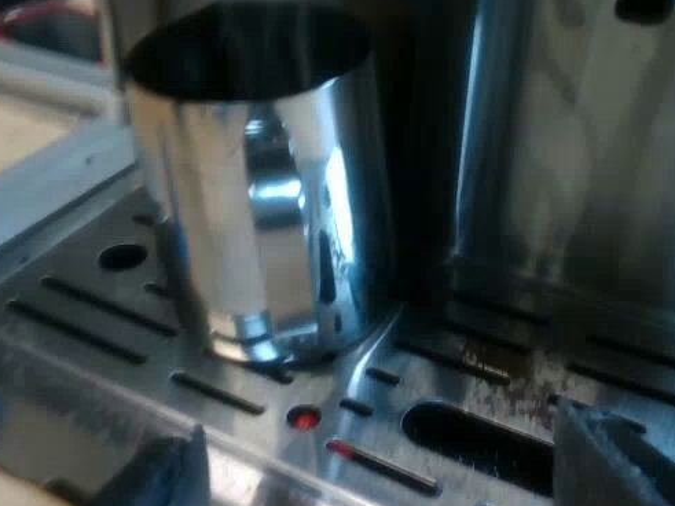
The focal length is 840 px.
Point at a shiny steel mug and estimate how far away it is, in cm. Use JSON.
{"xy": [304, 277], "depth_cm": 25.2}
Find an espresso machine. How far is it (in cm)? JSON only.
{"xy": [557, 239], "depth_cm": 28.8}
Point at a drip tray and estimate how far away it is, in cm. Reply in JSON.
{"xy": [384, 473], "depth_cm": 23.7}
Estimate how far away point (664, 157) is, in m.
0.25
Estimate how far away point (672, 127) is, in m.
0.24
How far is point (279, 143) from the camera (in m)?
0.22
